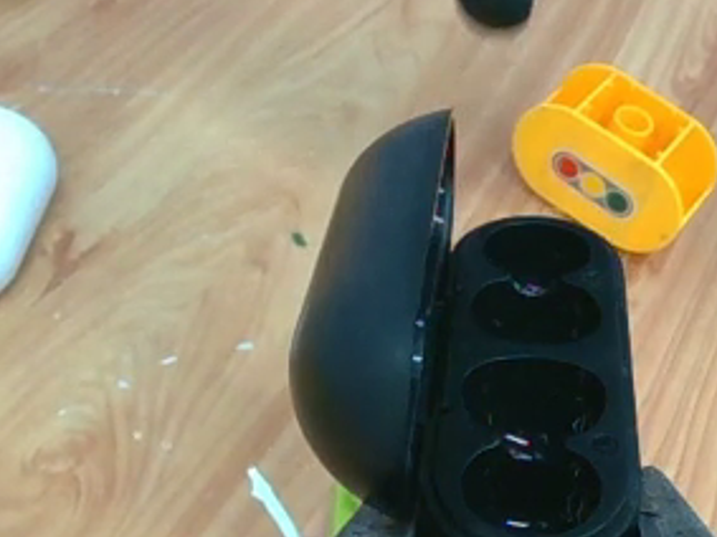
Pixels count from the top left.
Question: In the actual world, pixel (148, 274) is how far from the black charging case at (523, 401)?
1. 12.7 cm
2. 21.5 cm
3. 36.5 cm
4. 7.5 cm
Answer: 2. 21.5 cm

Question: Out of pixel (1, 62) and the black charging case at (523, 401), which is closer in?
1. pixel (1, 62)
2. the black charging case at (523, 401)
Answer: 2. the black charging case at (523, 401)

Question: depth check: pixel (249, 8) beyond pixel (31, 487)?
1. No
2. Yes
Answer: 2. Yes

